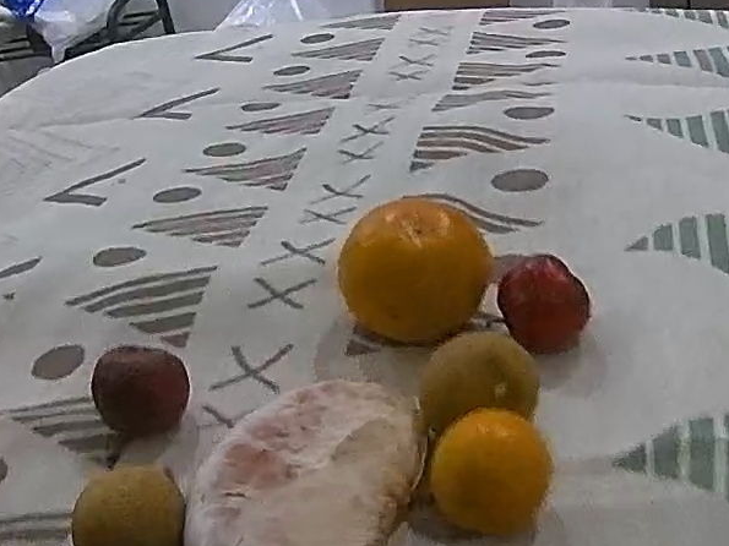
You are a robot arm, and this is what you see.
**Find the true width of the small orange near <417, 258>.**
3.8 centimeters

